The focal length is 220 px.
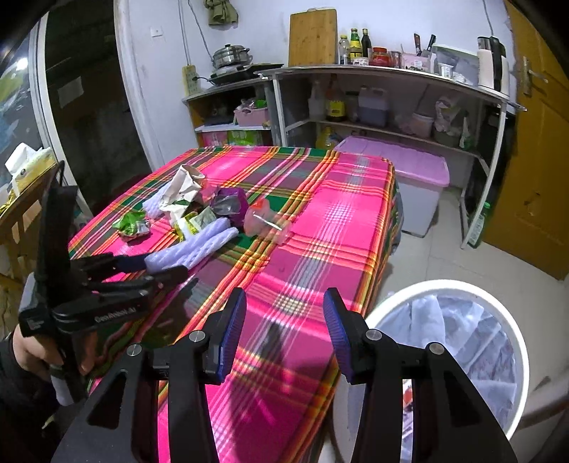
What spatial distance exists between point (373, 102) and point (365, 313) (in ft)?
3.698

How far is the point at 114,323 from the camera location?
0.113 m

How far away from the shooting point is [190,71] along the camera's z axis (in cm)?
105.7

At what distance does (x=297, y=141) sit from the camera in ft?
3.897

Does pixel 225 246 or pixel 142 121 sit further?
pixel 142 121

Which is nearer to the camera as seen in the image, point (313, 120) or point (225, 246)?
point (225, 246)

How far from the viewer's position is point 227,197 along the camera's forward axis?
248mm

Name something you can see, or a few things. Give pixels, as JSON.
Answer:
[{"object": "white bin", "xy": [474, 338]}]

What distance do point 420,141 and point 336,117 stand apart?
482mm

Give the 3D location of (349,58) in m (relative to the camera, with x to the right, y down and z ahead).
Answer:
(0.369, -1.013, 0.874)

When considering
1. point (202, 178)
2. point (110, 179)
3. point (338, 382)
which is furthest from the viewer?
point (110, 179)

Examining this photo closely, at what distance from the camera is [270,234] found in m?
0.247

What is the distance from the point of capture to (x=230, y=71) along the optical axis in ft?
3.019

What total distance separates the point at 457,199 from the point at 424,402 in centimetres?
151.7

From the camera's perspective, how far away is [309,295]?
194 millimetres

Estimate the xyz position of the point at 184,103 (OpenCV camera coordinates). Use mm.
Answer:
(-677, -926, 1175)

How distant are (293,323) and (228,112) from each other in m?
1.423

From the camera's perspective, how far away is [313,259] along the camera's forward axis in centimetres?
22.5
